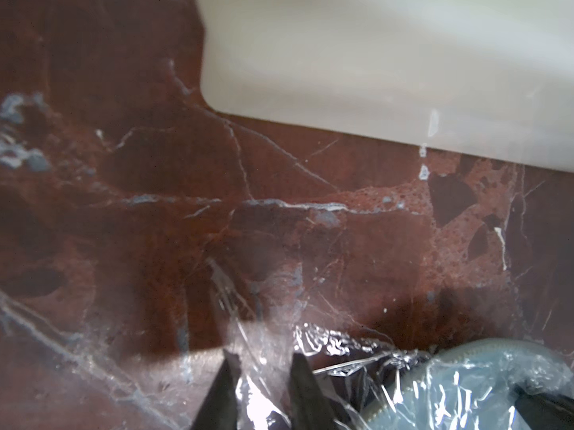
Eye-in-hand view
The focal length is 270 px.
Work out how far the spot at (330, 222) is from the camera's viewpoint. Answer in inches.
4in
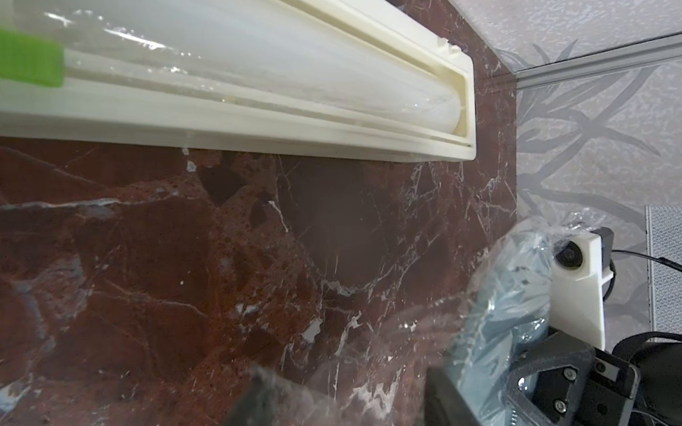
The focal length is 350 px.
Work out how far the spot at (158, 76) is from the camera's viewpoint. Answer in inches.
5in
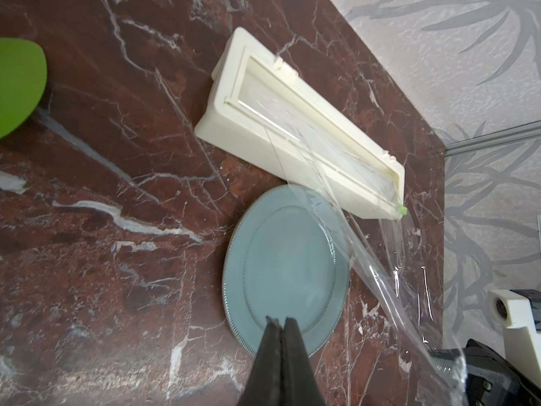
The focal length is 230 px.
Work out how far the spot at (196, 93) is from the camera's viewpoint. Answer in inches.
11in
